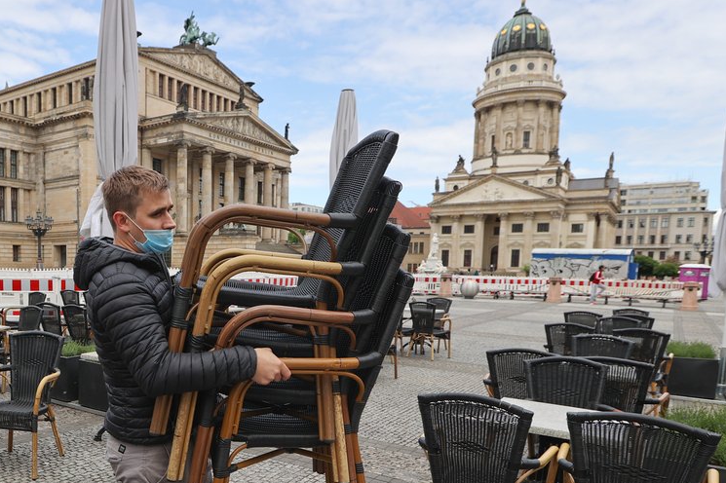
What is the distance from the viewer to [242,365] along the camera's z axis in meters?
1.40

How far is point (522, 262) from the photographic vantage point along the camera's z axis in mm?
72222

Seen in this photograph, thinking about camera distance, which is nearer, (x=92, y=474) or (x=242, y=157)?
(x=92, y=474)

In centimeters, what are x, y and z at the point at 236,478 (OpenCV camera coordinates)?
(-114, 213, 446)

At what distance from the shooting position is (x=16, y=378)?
489cm

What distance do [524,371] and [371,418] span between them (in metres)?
2.38

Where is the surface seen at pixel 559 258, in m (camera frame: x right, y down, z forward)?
(16.42, 1.48, 43.40)

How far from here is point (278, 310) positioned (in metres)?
1.38

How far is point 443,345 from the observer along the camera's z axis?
483 inches

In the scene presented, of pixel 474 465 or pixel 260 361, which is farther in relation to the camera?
pixel 474 465

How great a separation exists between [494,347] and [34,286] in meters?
12.4

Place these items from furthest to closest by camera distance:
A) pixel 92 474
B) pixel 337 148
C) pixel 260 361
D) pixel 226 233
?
pixel 226 233 → pixel 337 148 → pixel 92 474 → pixel 260 361

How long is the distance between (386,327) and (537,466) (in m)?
2.07

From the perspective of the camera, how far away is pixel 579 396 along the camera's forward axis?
4.40 metres

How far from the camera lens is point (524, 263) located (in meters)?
71.7

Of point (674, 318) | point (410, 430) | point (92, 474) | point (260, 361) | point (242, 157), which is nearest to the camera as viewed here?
point (260, 361)

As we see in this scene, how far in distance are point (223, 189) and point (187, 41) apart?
765 inches

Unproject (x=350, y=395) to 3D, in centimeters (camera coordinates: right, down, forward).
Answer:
(-4, 50, 165)

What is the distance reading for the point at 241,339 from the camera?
160 cm

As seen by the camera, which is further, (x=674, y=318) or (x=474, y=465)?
(x=674, y=318)

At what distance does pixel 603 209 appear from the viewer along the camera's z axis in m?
72.3

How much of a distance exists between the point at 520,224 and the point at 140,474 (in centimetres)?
7551

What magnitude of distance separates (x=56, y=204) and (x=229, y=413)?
5417cm
